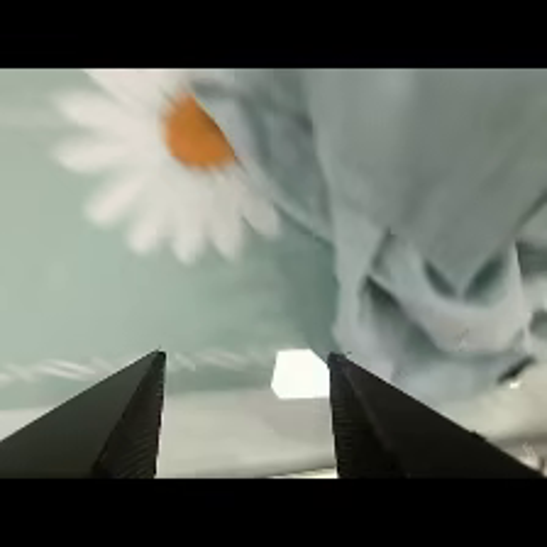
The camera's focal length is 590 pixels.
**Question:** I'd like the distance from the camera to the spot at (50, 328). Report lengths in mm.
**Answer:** 258 mm

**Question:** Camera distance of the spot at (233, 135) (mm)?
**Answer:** 256 mm

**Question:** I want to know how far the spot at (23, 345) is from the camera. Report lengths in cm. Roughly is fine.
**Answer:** 26 cm

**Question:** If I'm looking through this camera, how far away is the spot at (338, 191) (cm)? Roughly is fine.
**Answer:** 28 cm

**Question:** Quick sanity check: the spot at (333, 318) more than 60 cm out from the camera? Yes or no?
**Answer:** no

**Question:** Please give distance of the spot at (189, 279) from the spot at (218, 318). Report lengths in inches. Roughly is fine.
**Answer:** 1 in

